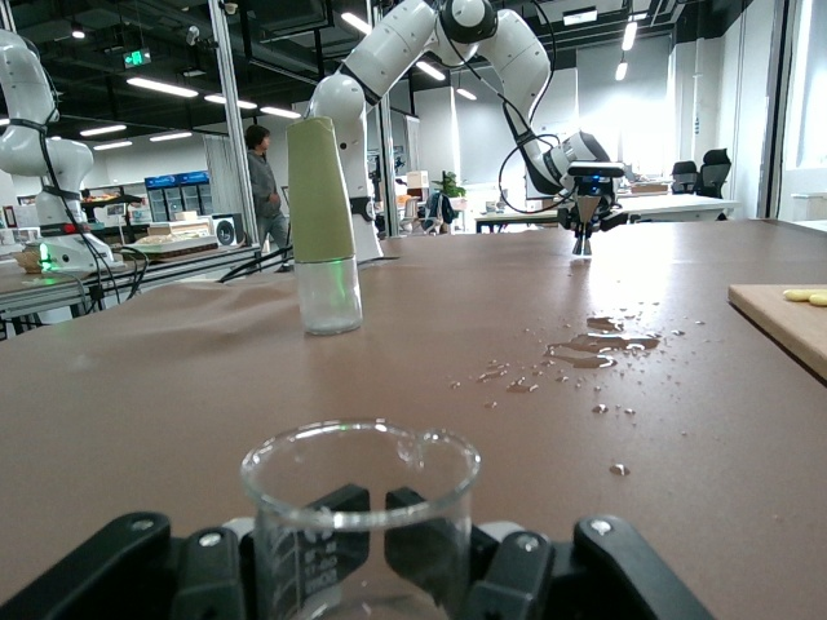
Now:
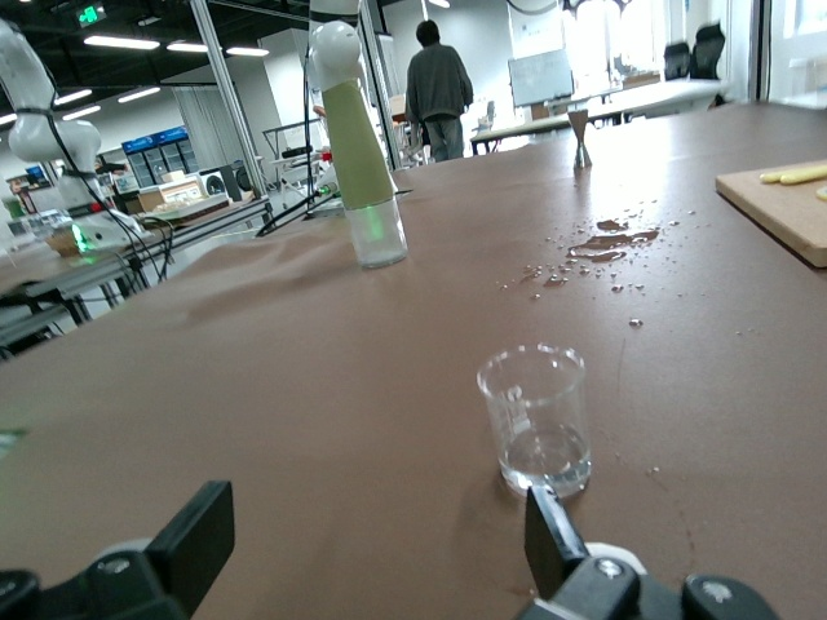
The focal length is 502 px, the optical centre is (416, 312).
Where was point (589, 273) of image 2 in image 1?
[567, 382]
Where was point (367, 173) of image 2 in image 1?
[324, 224]
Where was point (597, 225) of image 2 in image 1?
[587, 322]
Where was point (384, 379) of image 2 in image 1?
[243, 500]
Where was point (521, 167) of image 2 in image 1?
[517, 249]
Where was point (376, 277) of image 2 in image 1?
[314, 346]
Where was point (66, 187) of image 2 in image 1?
[43, 204]
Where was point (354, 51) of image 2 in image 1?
[356, 106]
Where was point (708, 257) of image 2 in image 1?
[723, 384]
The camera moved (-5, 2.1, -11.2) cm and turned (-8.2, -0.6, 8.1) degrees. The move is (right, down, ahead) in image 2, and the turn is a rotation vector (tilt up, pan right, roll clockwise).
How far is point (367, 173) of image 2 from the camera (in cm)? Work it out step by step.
Same point in image 1: (324, 224)
Lens distortion: small
Corrected for the turn = (324, 224) rotated by (8.2, 0.6, -8.1) degrees = (309, 162)
Parallax in x = 309 - 367 = -58 px
Pixels from centre = 309 - 416 = -107 px
Depth = (focal length * move right - pixels from centre * move ahead) / parallax = (502 * (-5) - (-107) * (-11.2)) / (-58) = (-2510 - 1198.4) / (-58) = -3708.4 / (-58) = 63.9 cm
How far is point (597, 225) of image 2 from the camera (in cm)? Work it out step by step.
Same point in image 1: (587, 322)
Lens distortion: small
Corrected for the turn = (587, 322) rotated by (8.2, 0.6, -8.1) degrees = (589, 225)
Parallax in x = 589 - 597 = -8 px, too small to triangulate
Depth by eye: about 64.2 cm
